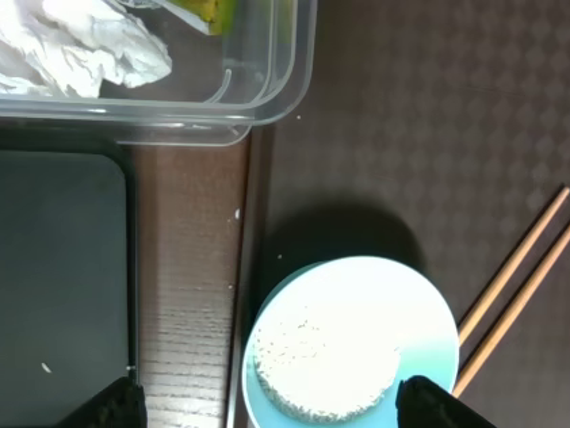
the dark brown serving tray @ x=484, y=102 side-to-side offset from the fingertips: 0.133 m right
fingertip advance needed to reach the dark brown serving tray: 0.211 m
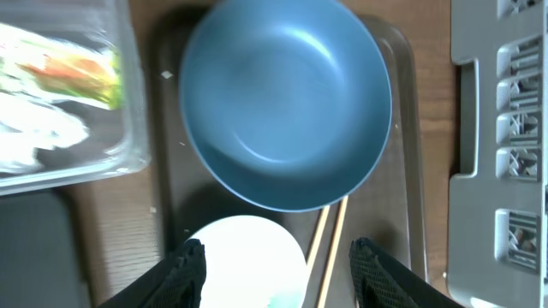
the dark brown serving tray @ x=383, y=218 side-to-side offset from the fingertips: 0.129 m right
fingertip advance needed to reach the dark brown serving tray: 0.196 m
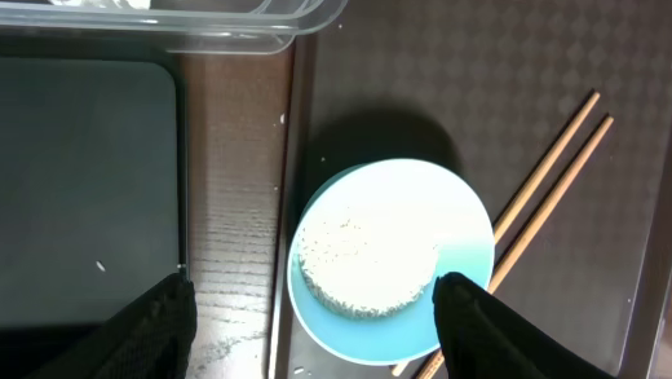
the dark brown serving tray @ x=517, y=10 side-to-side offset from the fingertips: 0.133 m right
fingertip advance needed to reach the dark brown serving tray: 0.212 m
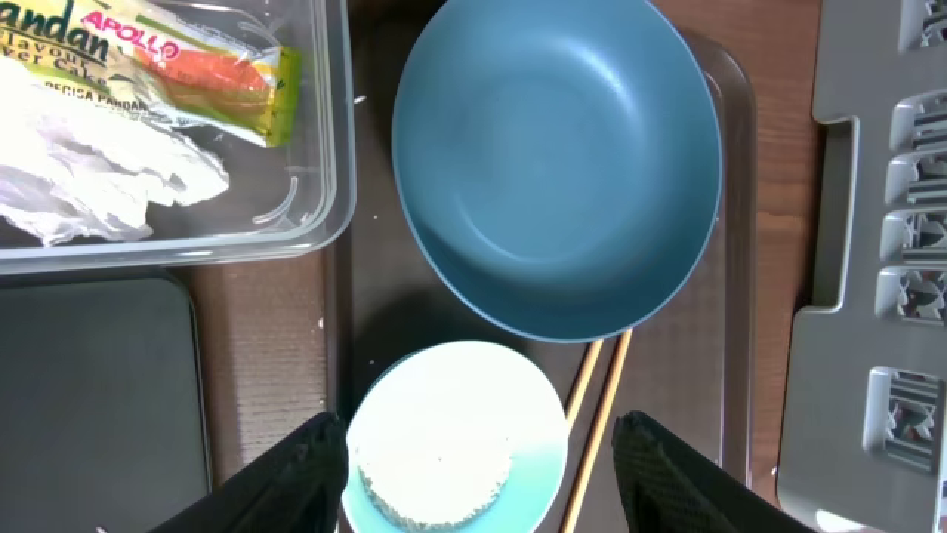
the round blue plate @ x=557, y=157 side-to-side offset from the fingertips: 0.051 m right
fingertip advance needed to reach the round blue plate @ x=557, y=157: 0.234 m
